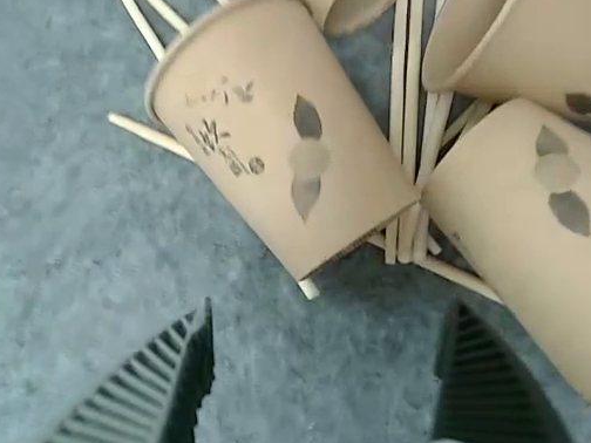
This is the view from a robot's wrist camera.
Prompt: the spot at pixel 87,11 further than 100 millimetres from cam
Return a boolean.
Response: True

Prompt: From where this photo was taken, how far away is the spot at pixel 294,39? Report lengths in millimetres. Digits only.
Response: 171

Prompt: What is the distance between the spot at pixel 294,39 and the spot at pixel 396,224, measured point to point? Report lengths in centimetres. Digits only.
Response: 8.0

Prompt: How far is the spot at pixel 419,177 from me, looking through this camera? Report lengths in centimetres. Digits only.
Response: 22.1

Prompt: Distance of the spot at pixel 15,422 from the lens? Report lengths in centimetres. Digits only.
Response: 20.0

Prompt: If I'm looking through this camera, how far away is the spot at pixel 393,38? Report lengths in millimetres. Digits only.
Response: 238

